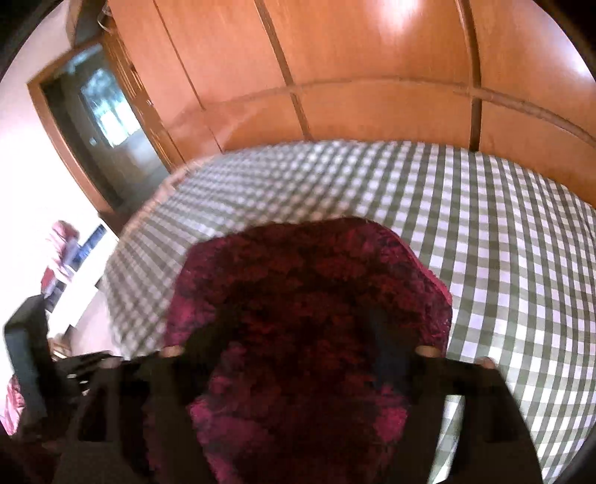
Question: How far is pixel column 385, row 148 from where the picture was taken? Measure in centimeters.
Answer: 35.7 cm.

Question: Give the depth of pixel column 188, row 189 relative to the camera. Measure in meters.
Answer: 0.513 m.

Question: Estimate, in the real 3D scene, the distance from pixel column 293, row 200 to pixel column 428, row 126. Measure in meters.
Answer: 0.284 m.

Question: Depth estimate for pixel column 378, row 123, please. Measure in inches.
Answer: 15.2 in.

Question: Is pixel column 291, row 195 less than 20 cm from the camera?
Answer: No.

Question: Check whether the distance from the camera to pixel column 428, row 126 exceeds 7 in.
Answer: Yes.

